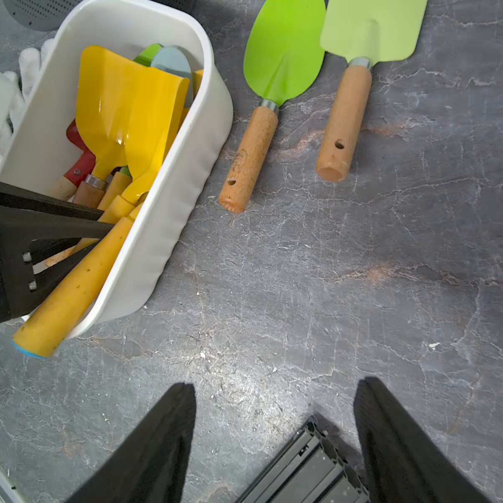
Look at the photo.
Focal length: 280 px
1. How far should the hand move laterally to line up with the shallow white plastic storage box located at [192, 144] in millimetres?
63mm left
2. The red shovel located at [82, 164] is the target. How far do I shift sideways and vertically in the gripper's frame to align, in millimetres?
186mm left, then 30mm up
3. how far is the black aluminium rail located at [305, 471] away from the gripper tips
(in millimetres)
129mm
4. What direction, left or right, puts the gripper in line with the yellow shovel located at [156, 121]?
left
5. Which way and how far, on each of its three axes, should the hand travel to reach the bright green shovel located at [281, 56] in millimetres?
3mm right, then 114mm up, then 220mm forward
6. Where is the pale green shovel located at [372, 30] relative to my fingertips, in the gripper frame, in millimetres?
74mm right, then 128mm up, then 204mm forward
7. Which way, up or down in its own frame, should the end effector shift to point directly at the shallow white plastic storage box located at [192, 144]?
up
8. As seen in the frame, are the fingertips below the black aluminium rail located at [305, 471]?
no
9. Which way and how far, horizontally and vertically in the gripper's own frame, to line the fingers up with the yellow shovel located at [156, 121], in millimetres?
100mm left, then 68mm up
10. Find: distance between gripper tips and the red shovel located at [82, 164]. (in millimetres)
281mm
